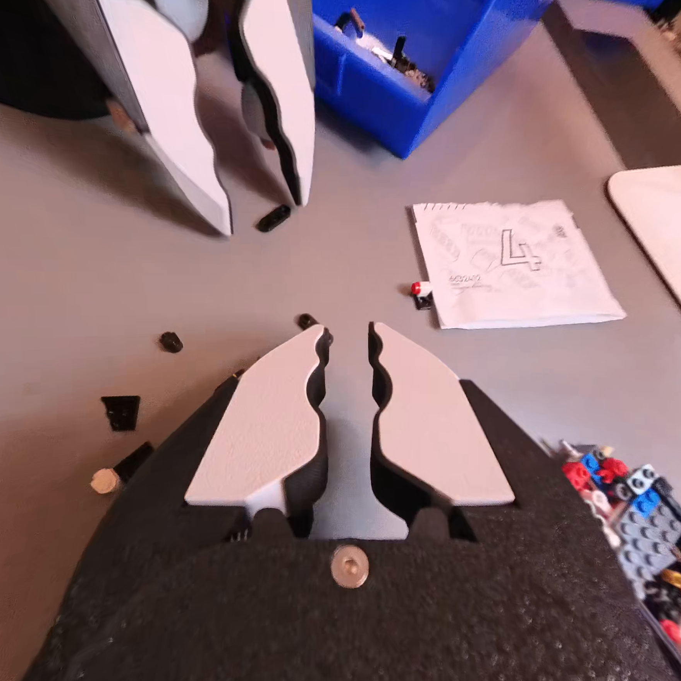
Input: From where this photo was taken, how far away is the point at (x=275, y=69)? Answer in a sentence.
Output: From the lens, the point at (x=275, y=69) is about 0.153 metres away.
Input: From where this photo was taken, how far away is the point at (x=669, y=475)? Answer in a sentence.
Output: From the lens, the point at (x=669, y=475) is about 0.182 metres away.
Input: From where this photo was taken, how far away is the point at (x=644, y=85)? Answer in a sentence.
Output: From the lens, the point at (x=644, y=85) is about 0.353 metres away.
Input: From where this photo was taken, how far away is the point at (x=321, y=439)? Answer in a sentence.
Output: From the lens, the point at (x=321, y=439) is about 0.076 metres away.
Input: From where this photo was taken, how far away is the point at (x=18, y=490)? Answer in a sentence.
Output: From the lens, the point at (x=18, y=490) is about 0.132 metres away.
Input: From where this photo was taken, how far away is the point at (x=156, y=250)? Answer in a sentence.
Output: From the lens, the point at (x=156, y=250) is about 0.182 metres away.
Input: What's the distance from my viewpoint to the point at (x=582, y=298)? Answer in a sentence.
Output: The camera sees the point at (x=582, y=298) at a depth of 0.210 metres.
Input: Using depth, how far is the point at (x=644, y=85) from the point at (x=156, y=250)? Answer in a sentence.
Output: The 3D distance between the point at (x=644, y=85) and the point at (x=156, y=250) comes to 0.539 metres.
